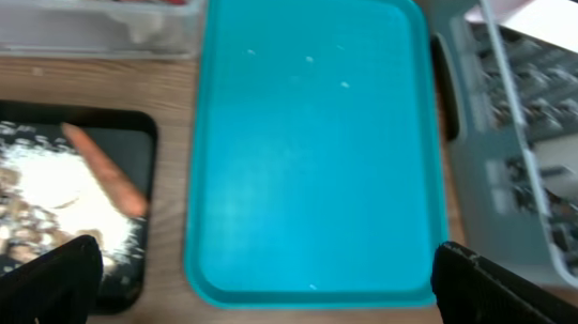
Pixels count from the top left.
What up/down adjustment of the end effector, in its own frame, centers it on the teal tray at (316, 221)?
0.193 metres down
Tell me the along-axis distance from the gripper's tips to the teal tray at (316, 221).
about 0.239 metres
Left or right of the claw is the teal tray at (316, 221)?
right
